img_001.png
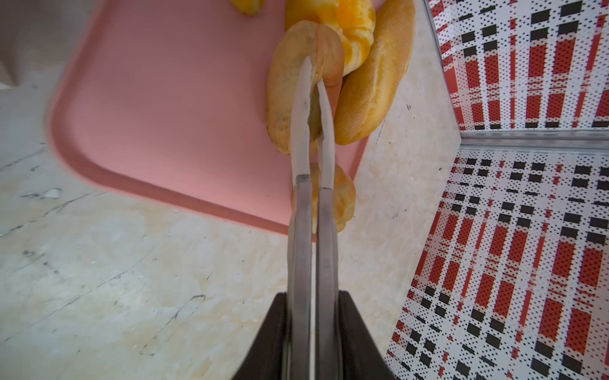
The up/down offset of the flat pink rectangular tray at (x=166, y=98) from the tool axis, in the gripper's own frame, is 7.1 centimeters up.
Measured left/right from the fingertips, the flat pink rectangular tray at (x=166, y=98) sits 10.2 centimeters left.
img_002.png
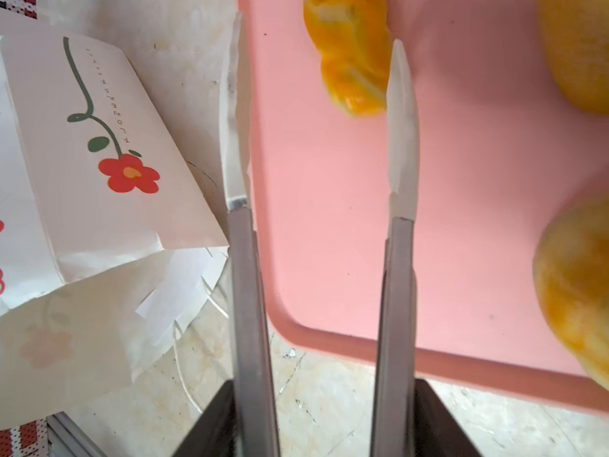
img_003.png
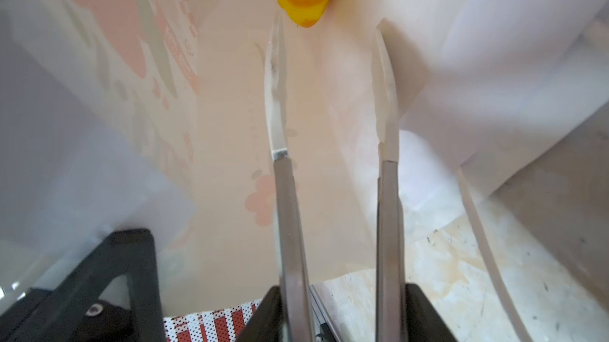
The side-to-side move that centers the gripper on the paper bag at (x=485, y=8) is 5.4 centimeters right.
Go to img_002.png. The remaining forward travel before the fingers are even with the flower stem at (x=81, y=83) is 22.4 centimeters.
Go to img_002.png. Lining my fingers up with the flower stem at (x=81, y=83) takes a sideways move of 19.0 centimeters left.
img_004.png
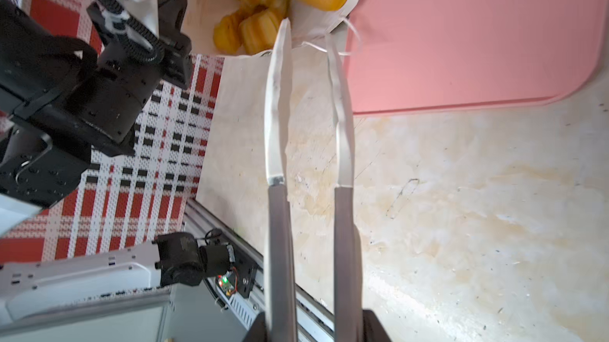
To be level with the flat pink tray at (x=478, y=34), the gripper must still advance 24.6 centimeters.
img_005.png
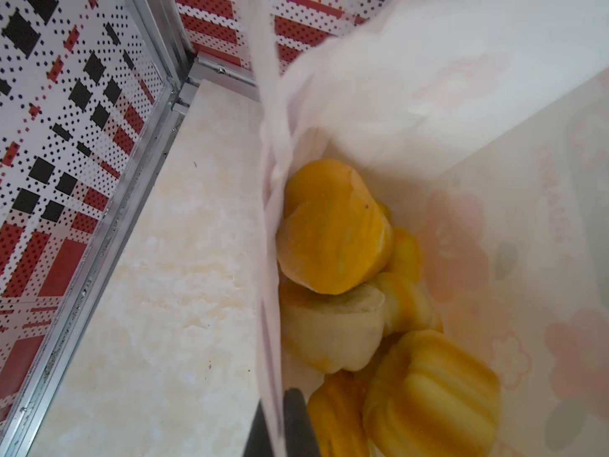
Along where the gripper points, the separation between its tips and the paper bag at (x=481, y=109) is 6.7 centimeters.
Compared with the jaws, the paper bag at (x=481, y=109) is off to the right.
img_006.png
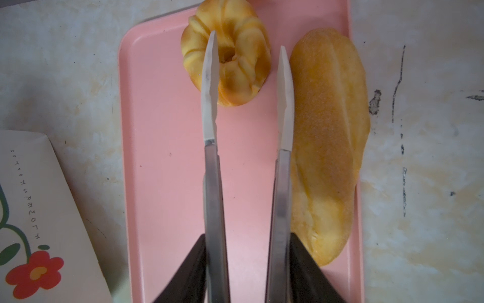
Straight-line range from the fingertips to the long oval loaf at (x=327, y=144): 8.0 centimeters.
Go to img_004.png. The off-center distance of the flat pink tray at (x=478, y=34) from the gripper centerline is 17.9 centimeters right.
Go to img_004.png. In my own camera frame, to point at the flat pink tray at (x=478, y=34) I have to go up.
